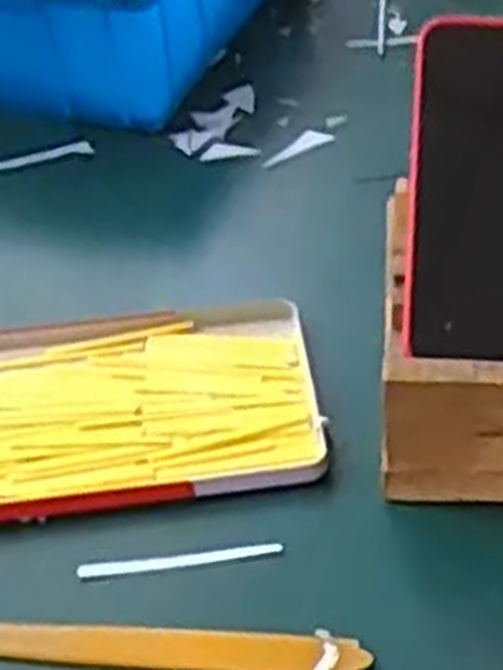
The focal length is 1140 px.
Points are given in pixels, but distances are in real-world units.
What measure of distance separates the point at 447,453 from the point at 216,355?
13.6 cm

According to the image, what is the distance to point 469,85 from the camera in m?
0.512

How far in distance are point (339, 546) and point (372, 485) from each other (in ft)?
0.118

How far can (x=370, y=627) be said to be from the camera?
41.4 centimetres

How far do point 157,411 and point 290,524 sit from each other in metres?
0.089

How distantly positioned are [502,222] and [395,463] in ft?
0.401

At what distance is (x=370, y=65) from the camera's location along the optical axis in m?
0.745

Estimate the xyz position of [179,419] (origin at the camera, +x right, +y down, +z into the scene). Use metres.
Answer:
(-0.032, 0.038, 0.506)

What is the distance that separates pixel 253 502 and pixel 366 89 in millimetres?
342

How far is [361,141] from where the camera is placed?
68.0 cm

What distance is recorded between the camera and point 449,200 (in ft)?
1.649

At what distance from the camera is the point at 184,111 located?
2.344ft

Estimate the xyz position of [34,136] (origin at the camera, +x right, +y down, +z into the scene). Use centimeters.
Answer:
(-12.6, -11.4, 70.2)

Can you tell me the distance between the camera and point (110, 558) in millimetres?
455

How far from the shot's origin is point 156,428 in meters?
0.503

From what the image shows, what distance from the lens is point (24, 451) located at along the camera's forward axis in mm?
498

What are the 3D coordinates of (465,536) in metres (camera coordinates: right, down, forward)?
(0.086, 0.081, 0.449)

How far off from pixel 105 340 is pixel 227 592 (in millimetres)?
161
